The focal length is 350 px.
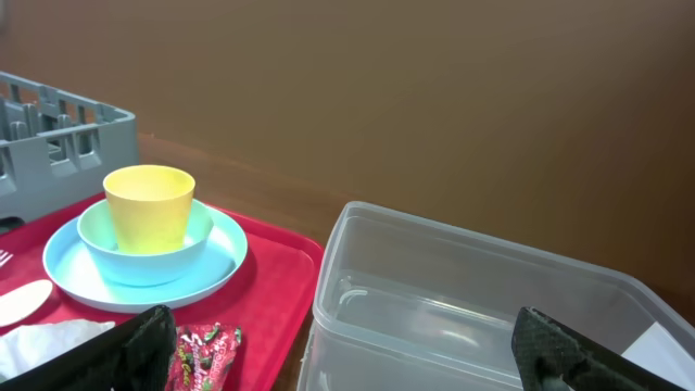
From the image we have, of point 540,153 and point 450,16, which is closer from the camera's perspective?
point 450,16

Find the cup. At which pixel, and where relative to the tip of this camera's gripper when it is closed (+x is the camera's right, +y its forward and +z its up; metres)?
(149, 206), offset (-0.168, 0.208, 0.024)

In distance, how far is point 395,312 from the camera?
1.256 ft

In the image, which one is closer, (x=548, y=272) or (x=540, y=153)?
(x=548, y=272)

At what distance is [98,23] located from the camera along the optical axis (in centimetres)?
63.2

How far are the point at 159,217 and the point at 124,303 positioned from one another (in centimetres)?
7.5

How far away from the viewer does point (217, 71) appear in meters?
0.618

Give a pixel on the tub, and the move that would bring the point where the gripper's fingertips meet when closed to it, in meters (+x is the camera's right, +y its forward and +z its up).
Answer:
(456, 293), offset (0.126, 0.297, -0.076)

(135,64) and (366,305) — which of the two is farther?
(135,64)

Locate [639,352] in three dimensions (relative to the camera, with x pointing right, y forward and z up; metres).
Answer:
(0.273, 0.324, -0.147)

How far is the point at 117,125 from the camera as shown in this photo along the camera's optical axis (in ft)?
1.434

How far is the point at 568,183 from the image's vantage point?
1.846 ft

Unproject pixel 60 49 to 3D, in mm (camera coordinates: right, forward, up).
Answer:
(-545, 670, 278)

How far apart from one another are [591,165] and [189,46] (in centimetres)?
69.3

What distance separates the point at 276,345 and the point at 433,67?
1.467 feet

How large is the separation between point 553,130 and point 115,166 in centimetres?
62.6

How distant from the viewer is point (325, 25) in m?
0.550

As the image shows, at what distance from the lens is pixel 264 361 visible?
0.956 feet

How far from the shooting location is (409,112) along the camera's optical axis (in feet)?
1.883
